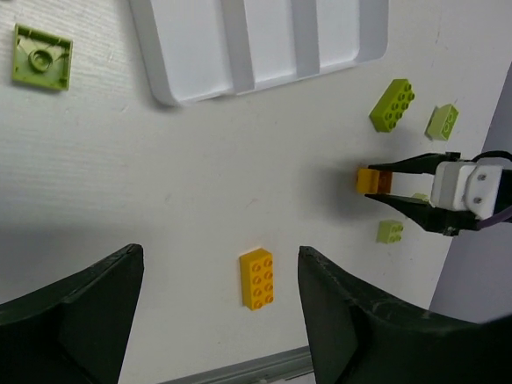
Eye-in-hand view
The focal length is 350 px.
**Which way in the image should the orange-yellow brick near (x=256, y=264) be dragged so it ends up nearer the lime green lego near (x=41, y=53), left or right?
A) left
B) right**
A)

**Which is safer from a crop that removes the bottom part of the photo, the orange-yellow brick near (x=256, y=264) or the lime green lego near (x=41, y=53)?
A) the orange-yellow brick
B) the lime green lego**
B)

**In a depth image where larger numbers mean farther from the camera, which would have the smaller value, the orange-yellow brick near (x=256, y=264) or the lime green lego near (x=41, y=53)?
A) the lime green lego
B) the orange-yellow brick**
A)

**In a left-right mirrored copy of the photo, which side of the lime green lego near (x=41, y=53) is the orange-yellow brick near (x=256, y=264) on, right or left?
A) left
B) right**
A)

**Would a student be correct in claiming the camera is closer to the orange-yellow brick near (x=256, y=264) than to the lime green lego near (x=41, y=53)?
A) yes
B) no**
B)

